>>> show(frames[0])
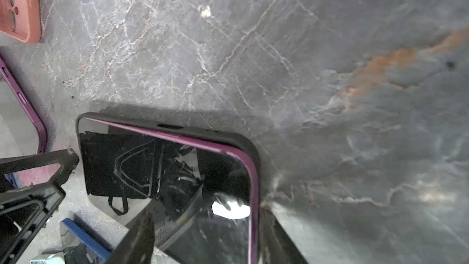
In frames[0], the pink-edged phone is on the left.
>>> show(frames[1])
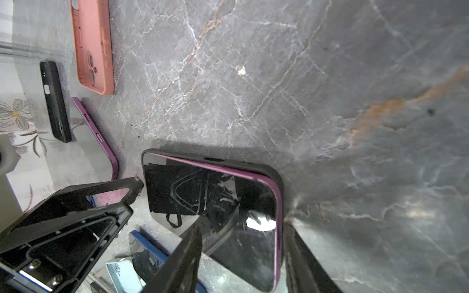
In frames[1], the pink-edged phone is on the left.
